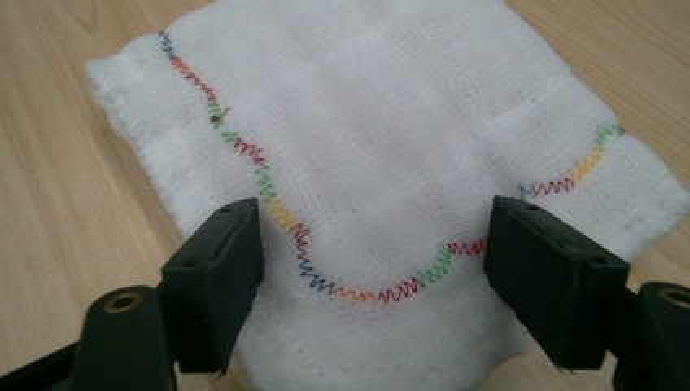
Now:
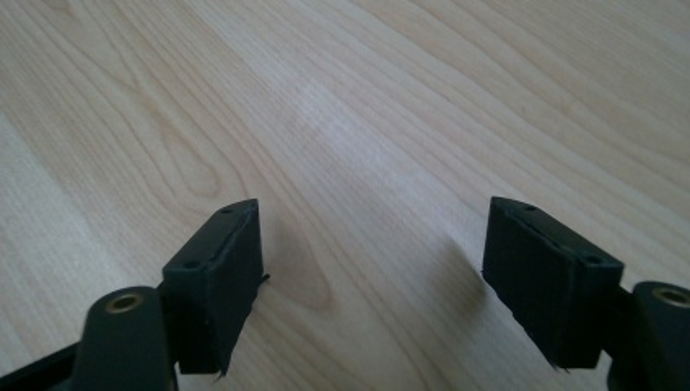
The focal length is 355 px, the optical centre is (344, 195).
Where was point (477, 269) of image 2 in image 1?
moved
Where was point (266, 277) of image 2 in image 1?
moved
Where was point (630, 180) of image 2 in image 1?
out of view
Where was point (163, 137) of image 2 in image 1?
out of view
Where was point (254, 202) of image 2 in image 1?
on the gripper
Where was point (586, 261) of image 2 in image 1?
on the gripper
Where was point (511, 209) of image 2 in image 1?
on the gripper
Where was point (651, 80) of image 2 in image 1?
out of view
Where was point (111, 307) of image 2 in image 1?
on the gripper
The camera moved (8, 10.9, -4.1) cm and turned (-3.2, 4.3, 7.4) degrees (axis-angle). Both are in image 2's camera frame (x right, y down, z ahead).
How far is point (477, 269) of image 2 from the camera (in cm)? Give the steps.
Match in image 1: it moved, so can't triangulate
Depth ≈ 11.1 cm
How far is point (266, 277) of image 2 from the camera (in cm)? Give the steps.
Match in image 1: it moved, so can't triangulate
Depth ≈ 10.7 cm
